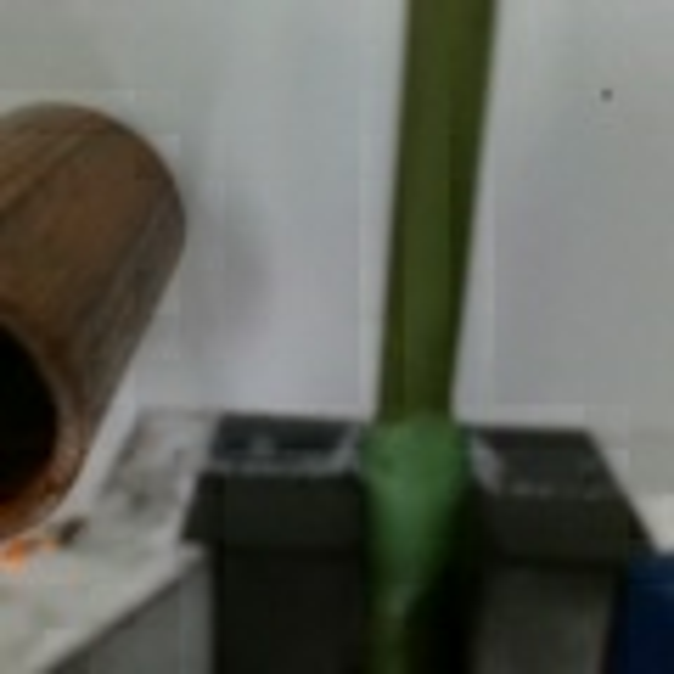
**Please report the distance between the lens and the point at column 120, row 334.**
23.8 cm, roughly.

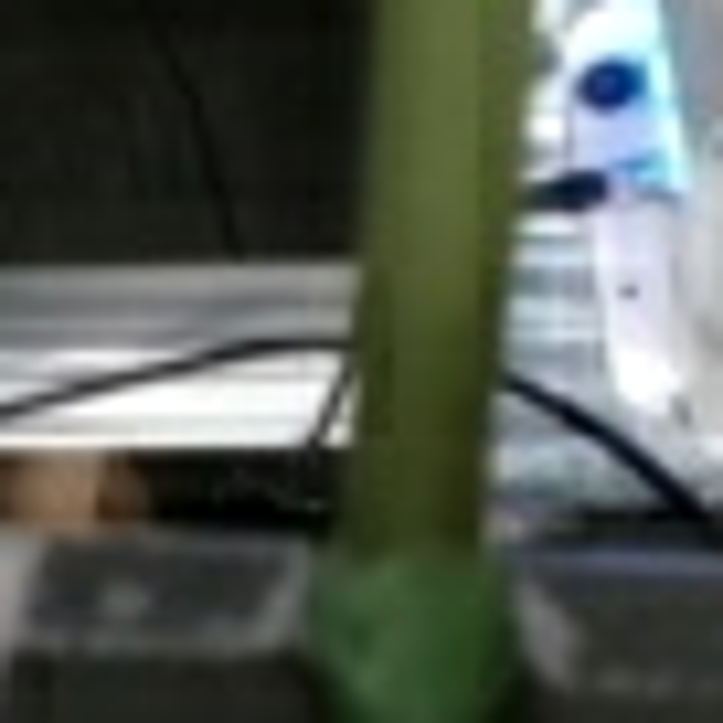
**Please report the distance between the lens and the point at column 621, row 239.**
49.0 cm, roughly.

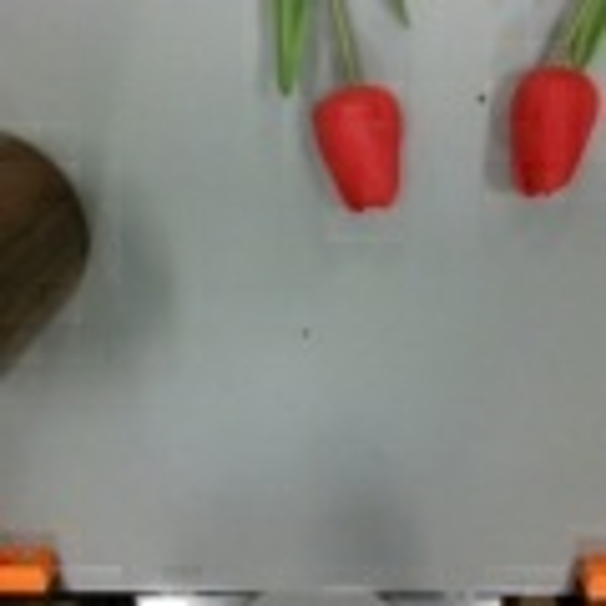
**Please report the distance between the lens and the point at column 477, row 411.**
35.2 cm, roughly.

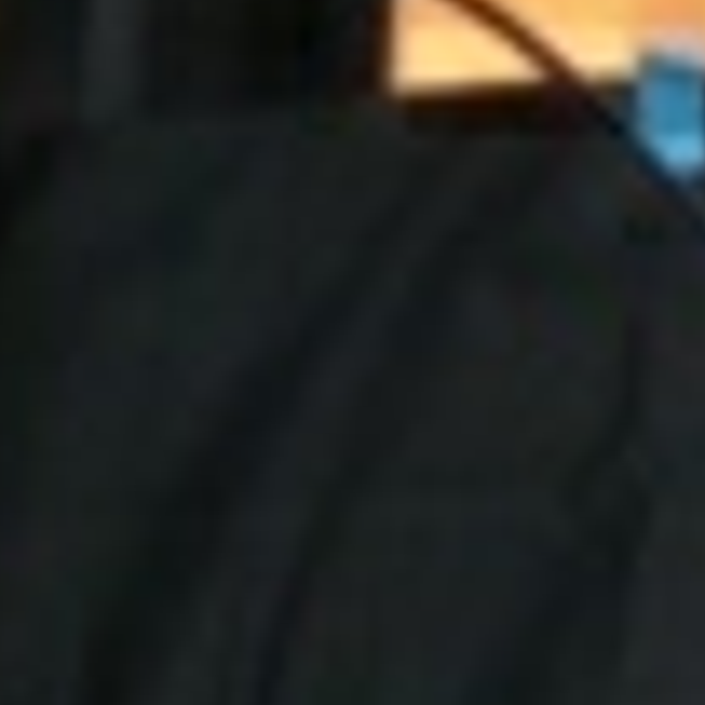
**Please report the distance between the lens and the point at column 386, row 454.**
113.1 cm, roughly.

